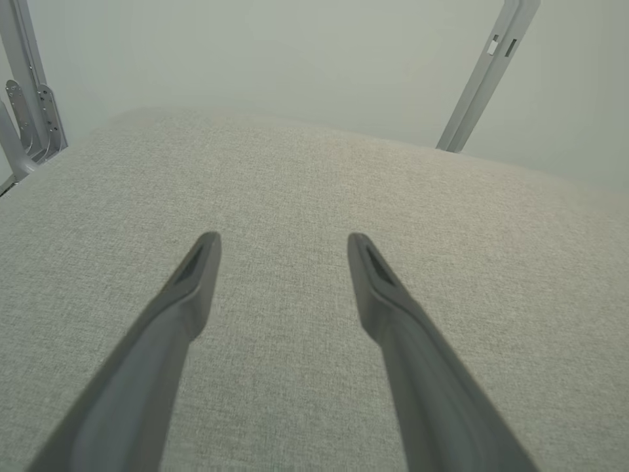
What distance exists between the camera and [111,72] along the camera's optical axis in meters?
0.651

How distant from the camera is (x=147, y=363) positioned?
62 mm

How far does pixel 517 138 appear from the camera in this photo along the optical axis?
820 millimetres

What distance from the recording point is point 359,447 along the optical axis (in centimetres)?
16.8

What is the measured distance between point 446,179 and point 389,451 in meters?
0.302

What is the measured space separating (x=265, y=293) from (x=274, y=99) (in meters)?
0.624

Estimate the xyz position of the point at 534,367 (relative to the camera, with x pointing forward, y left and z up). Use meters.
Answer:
(0.222, -0.142, -0.085)

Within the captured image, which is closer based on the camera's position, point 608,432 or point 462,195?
point 608,432

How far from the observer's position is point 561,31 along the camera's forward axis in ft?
2.188

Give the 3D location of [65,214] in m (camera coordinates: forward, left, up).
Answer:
(0.229, 0.199, 0.017)

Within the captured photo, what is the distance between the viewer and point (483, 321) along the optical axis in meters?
0.238

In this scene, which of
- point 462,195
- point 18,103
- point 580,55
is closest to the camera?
point 462,195

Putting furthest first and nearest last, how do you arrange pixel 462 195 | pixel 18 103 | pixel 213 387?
1. pixel 18 103
2. pixel 462 195
3. pixel 213 387

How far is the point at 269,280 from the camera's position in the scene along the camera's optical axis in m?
0.222

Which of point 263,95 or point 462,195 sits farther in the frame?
point 263,95

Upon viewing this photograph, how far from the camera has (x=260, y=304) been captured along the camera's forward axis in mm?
208

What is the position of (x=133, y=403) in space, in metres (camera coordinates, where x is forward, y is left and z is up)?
(0.057, 0.034, -0.032)

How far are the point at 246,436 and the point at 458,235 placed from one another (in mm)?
240

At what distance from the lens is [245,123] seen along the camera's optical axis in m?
0.414

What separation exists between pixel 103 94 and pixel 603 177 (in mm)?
1285

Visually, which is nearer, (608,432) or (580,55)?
(608,432)

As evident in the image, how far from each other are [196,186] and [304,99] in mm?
528

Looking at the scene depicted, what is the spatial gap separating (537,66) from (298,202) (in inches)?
28.61
